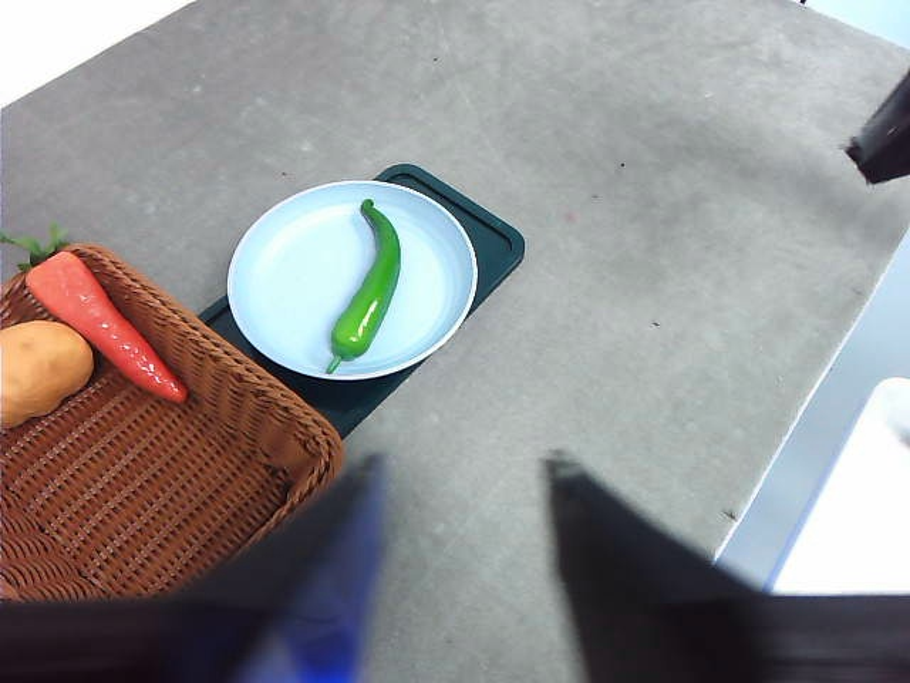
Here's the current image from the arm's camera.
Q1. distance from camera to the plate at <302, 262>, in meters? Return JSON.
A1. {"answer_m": 0.556}

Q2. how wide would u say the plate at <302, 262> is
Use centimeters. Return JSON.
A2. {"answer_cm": 19.8}

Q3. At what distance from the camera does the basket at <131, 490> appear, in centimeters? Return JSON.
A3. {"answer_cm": 44.2}

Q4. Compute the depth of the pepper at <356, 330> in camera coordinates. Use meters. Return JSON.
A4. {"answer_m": 0.496}

